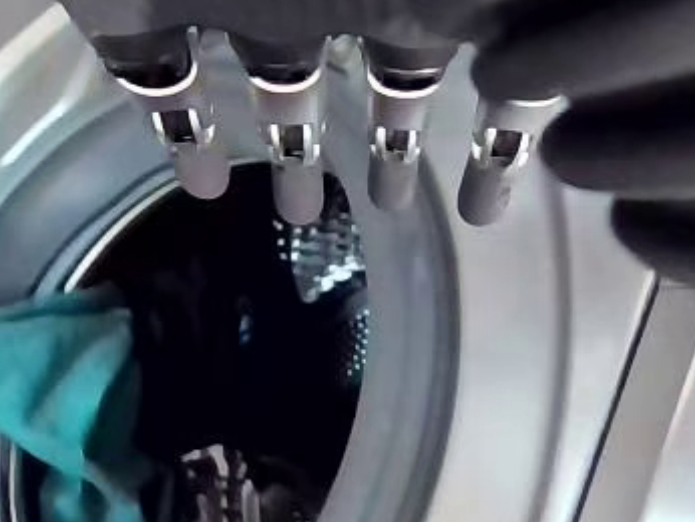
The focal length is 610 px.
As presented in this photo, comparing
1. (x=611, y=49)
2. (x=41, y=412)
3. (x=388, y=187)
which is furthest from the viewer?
(x=41, y=412)

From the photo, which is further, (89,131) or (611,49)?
(89,131)

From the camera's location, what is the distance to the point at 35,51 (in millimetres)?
377

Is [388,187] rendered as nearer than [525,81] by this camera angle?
No

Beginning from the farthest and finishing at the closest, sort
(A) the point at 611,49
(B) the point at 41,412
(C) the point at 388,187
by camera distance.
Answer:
(B) the point at 41,412 → (C) the point at 388,187 → (A) the point at 611,49

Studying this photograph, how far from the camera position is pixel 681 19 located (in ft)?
0.160

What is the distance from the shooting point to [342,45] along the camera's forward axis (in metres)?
0.241

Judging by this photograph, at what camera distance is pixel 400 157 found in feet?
0.530

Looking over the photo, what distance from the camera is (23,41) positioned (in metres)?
0.382

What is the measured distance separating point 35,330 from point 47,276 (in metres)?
0.038

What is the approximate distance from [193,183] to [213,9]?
0.088 metres

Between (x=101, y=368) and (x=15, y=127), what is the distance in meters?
0.147

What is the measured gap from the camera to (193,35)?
117mm

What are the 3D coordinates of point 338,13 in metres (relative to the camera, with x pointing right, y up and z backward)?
(-0.001, 0.031, -0.079)

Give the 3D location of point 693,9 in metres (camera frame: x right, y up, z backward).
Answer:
(0.028, 0.020, -0.048)

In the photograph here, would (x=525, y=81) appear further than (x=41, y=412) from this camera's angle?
No

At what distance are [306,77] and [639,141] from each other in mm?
93

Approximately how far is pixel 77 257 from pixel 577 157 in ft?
1.303

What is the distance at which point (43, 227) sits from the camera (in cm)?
39.6

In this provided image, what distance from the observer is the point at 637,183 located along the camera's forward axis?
0.059m

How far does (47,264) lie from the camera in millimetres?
403

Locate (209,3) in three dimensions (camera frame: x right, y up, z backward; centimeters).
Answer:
(-1.7, 3.3, -8.3)
